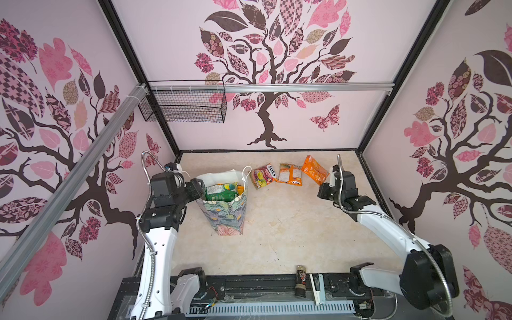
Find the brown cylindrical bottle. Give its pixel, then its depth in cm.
(300, 287), 73.3 cm
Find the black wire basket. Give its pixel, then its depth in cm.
(176, 100), 96.1 cm
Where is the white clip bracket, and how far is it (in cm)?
(320, 298), 70.7 cm
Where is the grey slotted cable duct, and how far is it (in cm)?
(262, 308), 71.3 cm
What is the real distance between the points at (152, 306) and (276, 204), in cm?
69.8
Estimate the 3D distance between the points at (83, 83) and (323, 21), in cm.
87.2
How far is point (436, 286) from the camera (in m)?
0.421
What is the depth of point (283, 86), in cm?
93.8
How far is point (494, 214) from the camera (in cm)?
56.9
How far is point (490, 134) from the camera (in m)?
0.574
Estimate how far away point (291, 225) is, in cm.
92.4
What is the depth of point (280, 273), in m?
0.795
